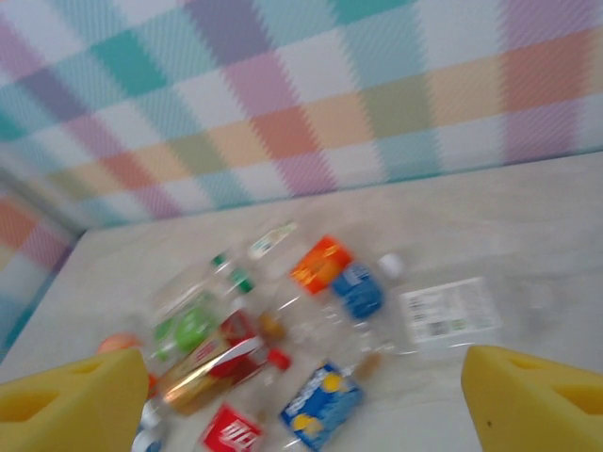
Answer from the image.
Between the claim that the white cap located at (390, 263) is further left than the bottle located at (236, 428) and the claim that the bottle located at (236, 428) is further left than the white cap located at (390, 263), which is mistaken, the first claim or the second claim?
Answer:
The first claim
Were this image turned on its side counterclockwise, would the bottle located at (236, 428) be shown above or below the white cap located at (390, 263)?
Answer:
Below
